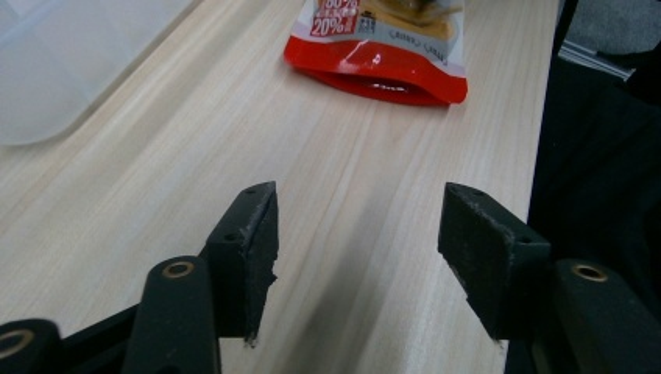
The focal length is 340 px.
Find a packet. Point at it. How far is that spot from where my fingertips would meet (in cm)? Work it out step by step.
Where the fingertips would meet: pixel (359, 209), depth ≈ 11.4 cm
Packet: pixel (378, 47), depth ≈ 16.3 cm
Forward = object depth − fingertip depth = 16.3 − 11.4 = 4.9 cm
Right of the fingertips ≈ 1.3 cm
Down from the fingertips ≈ -7.5 cm
Total distance = √(forward² + right² + down²) = √(4.9² + 1.3² + (-7.5)²) = 9.1 cm
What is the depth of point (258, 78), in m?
0.17
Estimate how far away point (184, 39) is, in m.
0.17
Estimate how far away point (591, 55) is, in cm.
116.5
